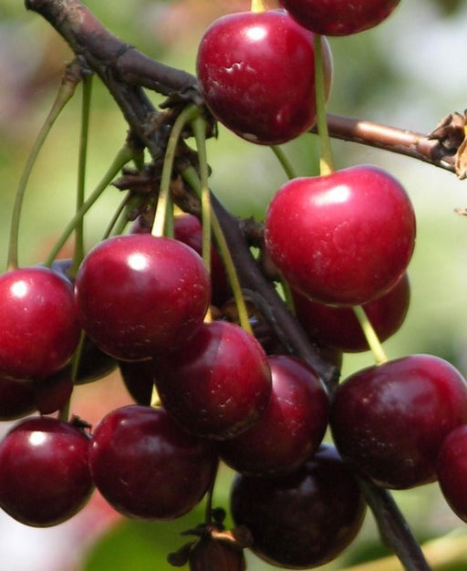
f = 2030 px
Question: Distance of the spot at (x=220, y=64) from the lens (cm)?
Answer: 29.9

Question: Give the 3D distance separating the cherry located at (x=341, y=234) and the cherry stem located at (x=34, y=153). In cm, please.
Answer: 6.5

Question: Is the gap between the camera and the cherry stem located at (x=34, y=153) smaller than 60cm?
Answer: yep

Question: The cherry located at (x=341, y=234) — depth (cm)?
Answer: 28.7

